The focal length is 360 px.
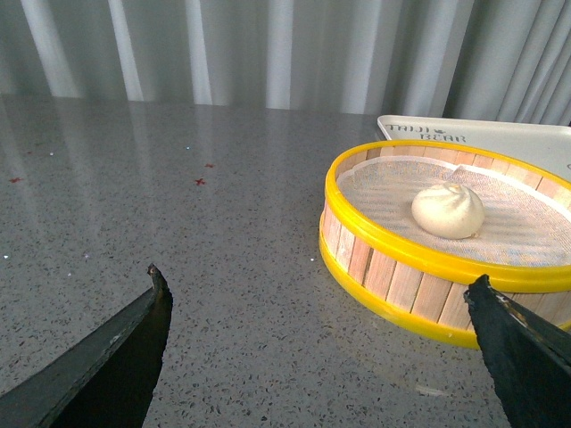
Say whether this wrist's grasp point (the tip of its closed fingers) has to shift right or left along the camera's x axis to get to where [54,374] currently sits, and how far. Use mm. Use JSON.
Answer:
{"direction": "left", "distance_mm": 51}

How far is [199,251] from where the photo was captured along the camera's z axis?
0.314m

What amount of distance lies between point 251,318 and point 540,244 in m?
0.250

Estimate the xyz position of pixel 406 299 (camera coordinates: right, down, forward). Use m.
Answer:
(0.082, 0.054, 0.240)

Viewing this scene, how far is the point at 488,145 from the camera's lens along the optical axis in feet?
2.006

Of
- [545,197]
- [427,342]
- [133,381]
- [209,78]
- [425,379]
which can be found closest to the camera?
[133,381]

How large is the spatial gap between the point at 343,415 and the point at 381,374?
38 millimetres

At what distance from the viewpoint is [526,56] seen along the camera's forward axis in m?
0.640

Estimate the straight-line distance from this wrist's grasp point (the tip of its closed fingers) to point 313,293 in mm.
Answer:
177

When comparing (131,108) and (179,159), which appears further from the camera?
(131,108)

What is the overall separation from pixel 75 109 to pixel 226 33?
0.328 m

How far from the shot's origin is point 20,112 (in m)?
0.648

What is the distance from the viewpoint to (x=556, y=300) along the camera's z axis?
0.218 meters

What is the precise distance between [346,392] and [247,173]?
1.008 ft

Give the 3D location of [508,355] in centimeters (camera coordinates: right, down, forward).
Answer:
(5.3, 3.2, 8.4)

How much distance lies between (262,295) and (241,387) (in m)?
0.077

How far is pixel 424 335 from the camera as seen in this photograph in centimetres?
24.3

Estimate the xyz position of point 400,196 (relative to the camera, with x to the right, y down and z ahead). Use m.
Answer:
(0.116, -0.023, 0.358)

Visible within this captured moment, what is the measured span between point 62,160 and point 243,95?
388mm

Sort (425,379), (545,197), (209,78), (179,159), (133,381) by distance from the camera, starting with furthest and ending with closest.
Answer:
(209,78)
(179,159)
(545,197)
(425,379)
(133,381)

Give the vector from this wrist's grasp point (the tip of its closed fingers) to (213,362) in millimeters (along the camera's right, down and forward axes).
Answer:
(-53, 67, 117)

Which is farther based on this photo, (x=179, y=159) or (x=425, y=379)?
(x=179, y=159)

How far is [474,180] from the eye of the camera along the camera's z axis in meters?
0.382

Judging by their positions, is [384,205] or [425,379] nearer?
[425,379]

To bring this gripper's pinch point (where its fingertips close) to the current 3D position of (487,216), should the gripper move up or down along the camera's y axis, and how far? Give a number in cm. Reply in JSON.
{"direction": "up", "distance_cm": 2.4}

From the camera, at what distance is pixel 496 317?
8.7 cm

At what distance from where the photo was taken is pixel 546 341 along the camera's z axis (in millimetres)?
74
